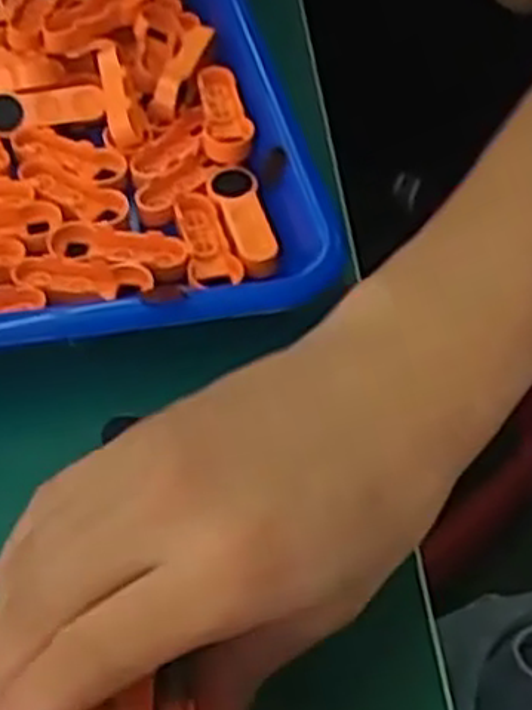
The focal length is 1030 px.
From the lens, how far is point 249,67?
16.29 inches

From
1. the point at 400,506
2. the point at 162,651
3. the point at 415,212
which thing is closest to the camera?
the point at 162,651

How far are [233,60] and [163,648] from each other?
0.276m

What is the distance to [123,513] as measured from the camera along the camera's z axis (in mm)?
233

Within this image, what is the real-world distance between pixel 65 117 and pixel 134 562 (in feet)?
0.788

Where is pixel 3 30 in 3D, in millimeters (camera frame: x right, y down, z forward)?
(-109, -135, 427)

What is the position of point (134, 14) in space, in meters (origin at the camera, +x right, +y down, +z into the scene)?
(-0.057, -0.145, 0.442)

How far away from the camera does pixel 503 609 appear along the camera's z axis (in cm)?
44.0

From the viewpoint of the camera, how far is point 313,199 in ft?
1.210

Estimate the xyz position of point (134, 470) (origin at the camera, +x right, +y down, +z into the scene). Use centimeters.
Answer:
(-3.1, 2.7, 24.0)

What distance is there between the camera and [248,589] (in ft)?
0.729

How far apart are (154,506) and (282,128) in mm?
195

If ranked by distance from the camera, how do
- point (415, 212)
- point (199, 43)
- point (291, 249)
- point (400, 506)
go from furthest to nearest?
point (415, 212)
point (199, 43)
point (291, 249)
point (400, 506)

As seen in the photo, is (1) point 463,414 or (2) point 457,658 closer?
(1) point 463,414

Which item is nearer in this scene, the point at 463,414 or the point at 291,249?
the point at 463,414

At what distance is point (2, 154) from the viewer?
39.3cm

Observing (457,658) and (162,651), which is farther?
(457,658)

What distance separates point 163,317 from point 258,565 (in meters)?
0.124

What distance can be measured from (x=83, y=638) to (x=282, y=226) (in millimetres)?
196

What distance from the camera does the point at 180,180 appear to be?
1.294ft

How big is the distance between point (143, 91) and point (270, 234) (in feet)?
0.317

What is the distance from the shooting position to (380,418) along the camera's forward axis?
0.812 feet

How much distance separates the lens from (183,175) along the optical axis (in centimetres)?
39.7
